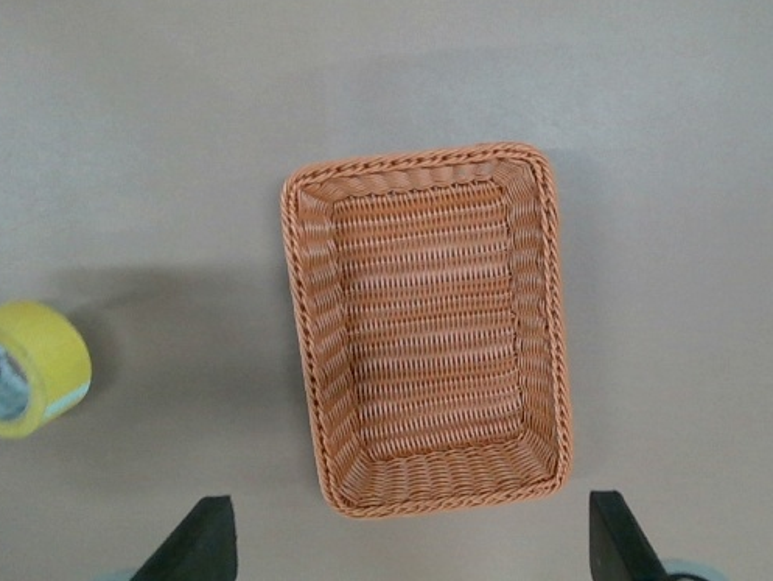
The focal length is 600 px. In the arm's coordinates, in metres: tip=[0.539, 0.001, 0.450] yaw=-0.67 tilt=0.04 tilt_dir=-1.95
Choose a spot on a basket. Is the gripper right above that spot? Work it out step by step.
Basket: pixel (423, 257)
Where the gripper would land: (433, 277)
Offset right in the picture ~ -0.008 m
Offset up in the picture ~ 0.020 m
Picture right, in the arm's axes = (cos(yaw), sin(yaw)) = (cos(-0.67), sin(-0.67)) = (0.784, -0.621)
Picture up, in the arm's axes = (-sin(yaw), cos(yaw)) = (0.621, 0.784)
Move = offset right * picture right + offset up * picture up = -0.008 * (0.784, -0.621) + 0.020 * (0.621, 0.784) = (0.006, 0.021) m
New position = tip + move = (0.539, 0.001) + (0.006, 0.021) = (0.545, 0.022) m
Length of the move = sqrt(0.006**2 + 0.021**2) = 0.022 m
Lined up (within 0.02 m)? 0.022 >= 0.02, so no
